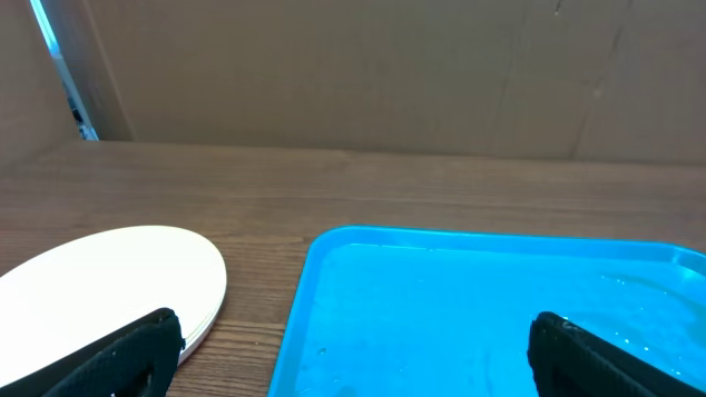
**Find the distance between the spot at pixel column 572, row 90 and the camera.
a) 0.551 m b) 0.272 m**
a) 0.551 m

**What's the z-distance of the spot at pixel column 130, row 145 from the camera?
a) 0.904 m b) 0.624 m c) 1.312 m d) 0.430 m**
b) 0.624 m

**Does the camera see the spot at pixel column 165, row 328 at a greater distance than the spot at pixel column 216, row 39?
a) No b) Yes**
a) No

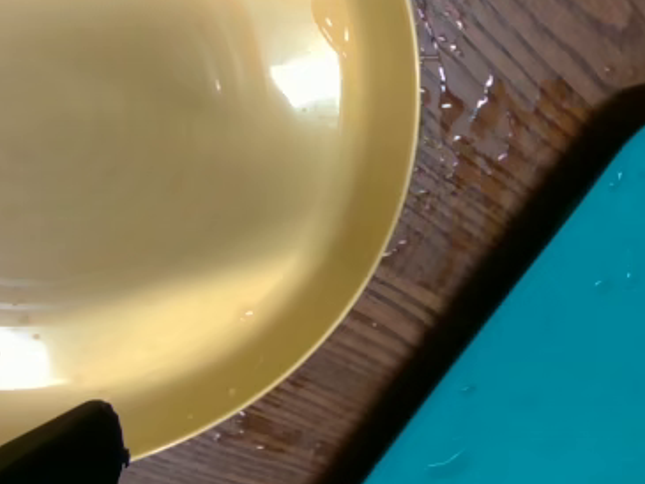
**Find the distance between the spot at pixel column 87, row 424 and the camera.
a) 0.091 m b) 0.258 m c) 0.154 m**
a) 0.091 m

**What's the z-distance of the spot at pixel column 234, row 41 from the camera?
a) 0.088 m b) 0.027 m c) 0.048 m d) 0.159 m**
d) 0.159 m

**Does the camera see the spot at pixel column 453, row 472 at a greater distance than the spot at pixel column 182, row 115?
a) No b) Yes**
b) Yes

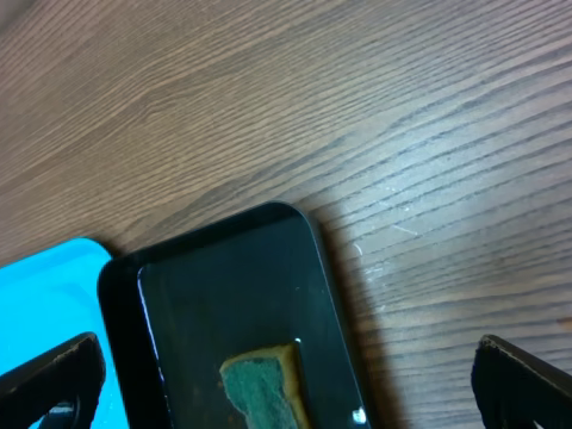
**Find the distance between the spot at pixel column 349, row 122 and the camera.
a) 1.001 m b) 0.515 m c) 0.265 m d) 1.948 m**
c) 0.265 m

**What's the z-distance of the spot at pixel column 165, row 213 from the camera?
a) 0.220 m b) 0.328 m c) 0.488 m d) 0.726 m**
b) 0.328 m

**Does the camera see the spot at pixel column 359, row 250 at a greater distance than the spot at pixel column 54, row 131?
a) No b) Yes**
a) No

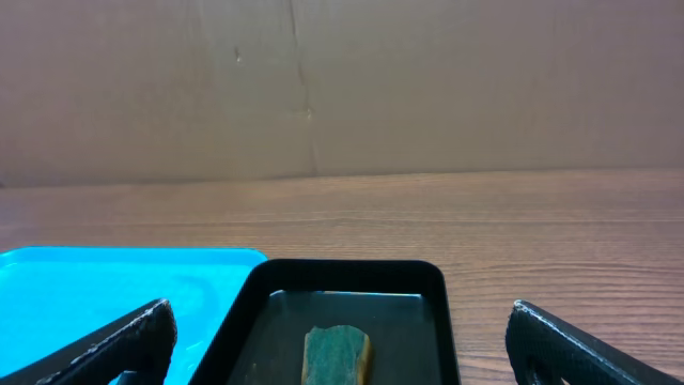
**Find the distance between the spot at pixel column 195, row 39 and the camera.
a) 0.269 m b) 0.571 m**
b) 0.571 m

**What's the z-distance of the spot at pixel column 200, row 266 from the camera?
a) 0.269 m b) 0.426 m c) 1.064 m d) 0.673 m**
b) 0.426 m

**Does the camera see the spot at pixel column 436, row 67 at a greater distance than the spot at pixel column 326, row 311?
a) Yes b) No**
a) Yes

